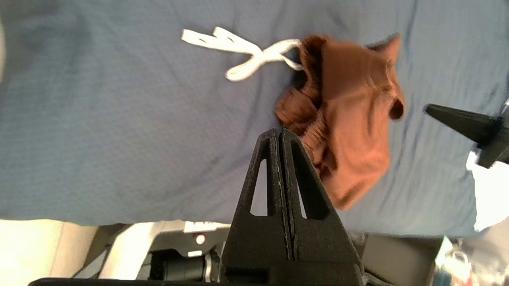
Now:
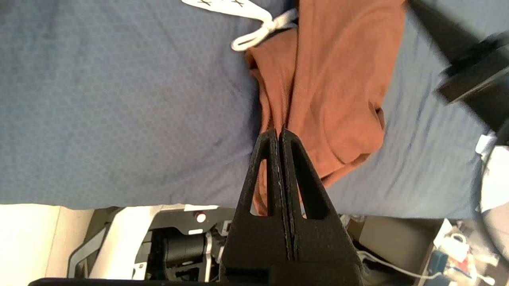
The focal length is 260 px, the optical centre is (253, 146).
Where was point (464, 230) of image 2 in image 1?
[465, 248]
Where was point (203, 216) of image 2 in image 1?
[202, 237]
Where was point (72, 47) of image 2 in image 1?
[90, 79]
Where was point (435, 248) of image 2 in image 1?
[437, 267]
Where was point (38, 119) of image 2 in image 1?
[57, 141]
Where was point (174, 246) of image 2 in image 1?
[173, 268]
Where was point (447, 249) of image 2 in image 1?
[449, 268]
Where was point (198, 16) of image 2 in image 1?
[196, 52]
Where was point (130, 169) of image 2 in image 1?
[135, 186]
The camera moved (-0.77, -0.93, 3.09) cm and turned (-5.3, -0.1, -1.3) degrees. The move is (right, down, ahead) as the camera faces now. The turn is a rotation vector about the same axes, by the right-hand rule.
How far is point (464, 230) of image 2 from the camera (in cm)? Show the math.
Same point in image 1: (465, 248)
Lens distortion: small
Without the rotation = (465, 248) rotated by (5.3, 0.1, 1.3) degrees = (457, 226)
Disparity in x = 457 - 464 = -7 px, too small to triangulate
Estimated depth ≈ 120.9 cm
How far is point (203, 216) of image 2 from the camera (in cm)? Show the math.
Same point in image 1: (202, 237)
Lens distortion: small
Without the rotation = (202, 237) rotated by (5.3, 0.1, 1.3) degrees = (202, 210)
Disparity in y = 210 - 216 = -6 px, too small to triangulate
Estimated depth ≈ 76.8 cm
